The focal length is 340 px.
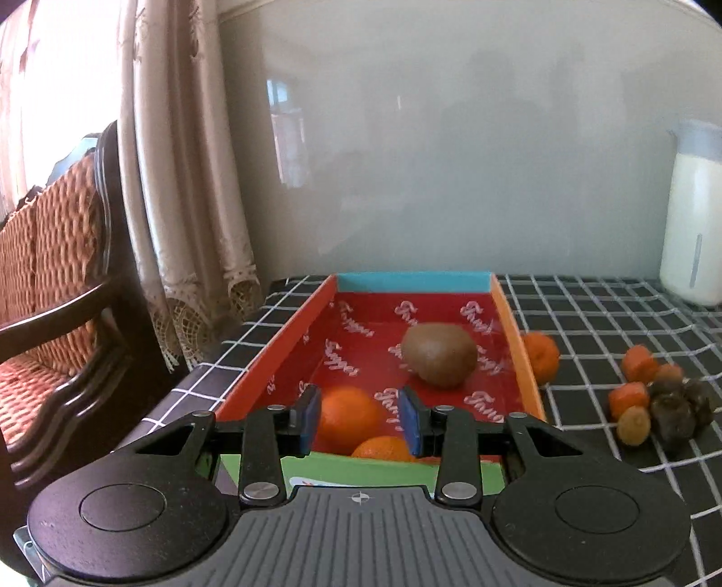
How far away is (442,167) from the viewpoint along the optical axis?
46.8 cm

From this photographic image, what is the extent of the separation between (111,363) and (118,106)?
49.0 cm

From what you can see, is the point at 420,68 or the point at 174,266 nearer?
the point at 420,68

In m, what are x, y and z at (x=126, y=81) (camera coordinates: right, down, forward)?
(-0.393, -0.384, 0.359)

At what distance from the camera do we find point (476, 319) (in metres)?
0.341

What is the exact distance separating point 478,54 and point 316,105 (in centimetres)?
27.4

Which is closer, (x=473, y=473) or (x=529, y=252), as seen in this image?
(x=473, y=473)

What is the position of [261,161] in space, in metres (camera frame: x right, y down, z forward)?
(-0.176, -0.266, 0.541)

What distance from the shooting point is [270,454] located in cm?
7.5

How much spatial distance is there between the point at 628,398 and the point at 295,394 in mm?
254

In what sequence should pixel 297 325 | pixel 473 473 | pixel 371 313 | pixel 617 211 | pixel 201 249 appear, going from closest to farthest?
1. pixel 473 473
2. pixel 297 325
3. pixel 371 313
4. pixel 617 211
5. pixel 201 249

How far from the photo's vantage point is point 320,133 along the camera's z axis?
49.6 centimetres

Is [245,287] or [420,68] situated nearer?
[420,68]

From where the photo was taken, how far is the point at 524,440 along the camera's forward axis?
7.7 cm

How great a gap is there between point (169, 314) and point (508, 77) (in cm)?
67.2

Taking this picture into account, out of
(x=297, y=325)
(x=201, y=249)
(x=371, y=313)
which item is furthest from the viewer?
(x=201, y=249)

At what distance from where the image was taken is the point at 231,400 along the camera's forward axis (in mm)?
178

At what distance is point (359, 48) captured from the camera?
1.374 feet

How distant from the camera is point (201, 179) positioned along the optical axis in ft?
1.669

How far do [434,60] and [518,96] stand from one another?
0.138 meters

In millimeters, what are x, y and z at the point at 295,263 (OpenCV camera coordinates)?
(-119, -87, 605)

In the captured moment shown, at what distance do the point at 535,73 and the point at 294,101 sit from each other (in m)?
0.394

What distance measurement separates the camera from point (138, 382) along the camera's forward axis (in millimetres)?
574
